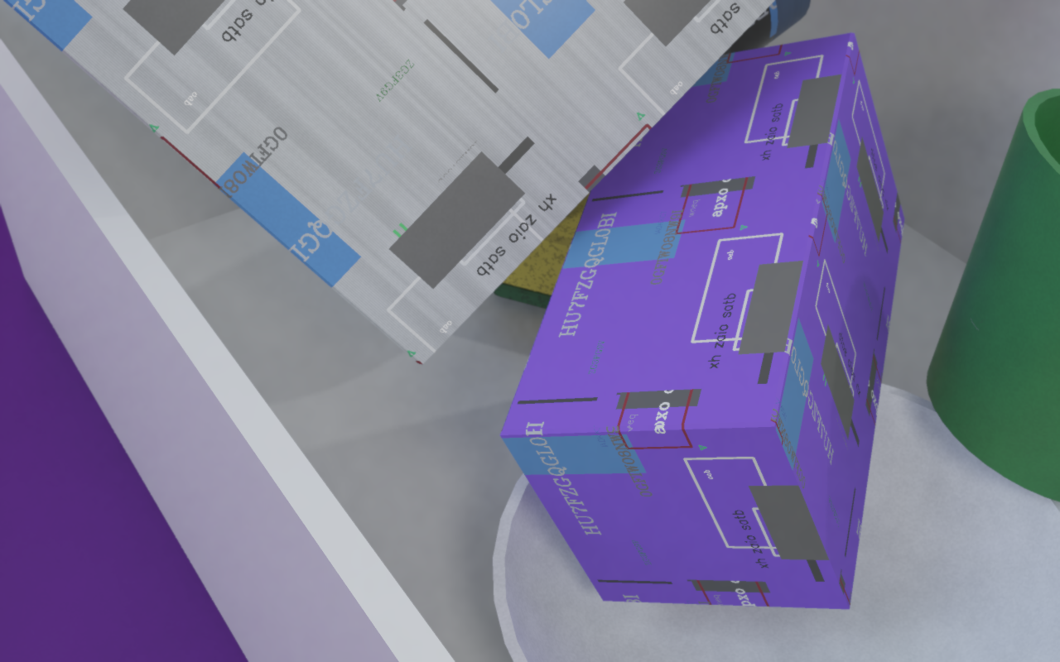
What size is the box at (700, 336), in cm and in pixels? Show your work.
Actual span ~ 15.0 cm
Endpoints: (663, 602), (741, 51)
Apparent span = sqrt((741 - 663)**2 + (602 - 51)**2) = 556 px
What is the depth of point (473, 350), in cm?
44.8
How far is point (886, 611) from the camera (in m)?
0.356
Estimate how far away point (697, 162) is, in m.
0.332
